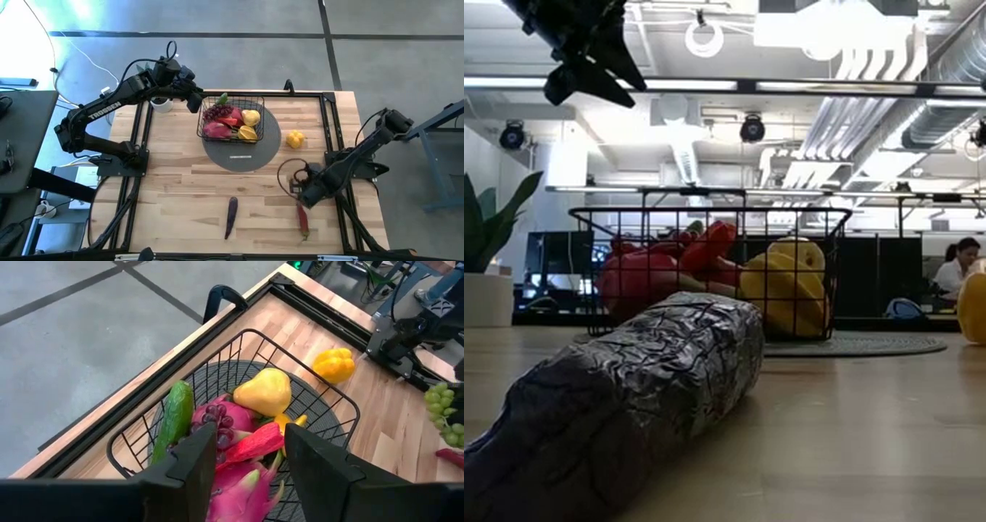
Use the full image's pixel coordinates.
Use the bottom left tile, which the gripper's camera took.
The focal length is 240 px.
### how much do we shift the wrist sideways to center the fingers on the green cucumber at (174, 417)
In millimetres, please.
Left 83 millimetres.

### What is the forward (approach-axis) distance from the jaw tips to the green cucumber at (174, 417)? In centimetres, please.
16.2 centimetres.

